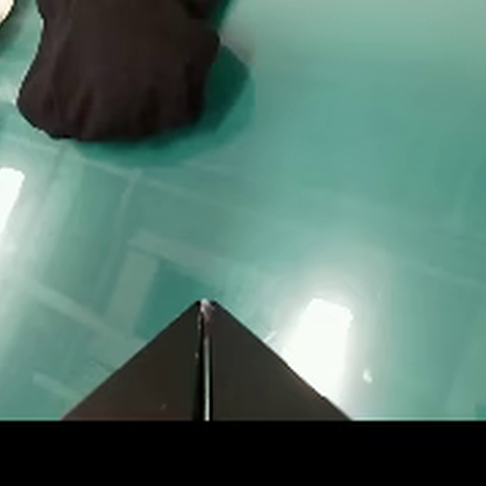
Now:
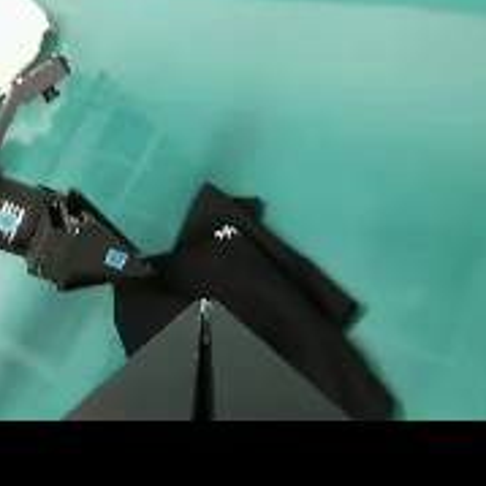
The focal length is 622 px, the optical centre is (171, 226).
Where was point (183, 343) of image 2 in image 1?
on the gripper
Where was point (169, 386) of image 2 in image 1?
on the gripper
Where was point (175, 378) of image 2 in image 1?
on the gripper
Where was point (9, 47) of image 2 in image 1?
out of view
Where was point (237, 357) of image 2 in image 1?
on the gripper
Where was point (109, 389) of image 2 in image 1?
on the gripper
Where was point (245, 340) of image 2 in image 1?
on the gripper
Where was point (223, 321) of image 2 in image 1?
on the gripper
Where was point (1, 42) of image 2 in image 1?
out of view
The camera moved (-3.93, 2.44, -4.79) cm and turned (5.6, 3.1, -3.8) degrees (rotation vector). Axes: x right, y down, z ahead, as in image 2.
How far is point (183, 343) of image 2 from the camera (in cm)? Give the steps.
Match in image 1: it moves with the camera, so can't triangulate
Estimated depth ≈ 13.6 cm
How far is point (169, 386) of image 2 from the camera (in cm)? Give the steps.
Match in image 1: it moves with the camera, so can't triangulate
Estimated depth ≈ 11.4 cm
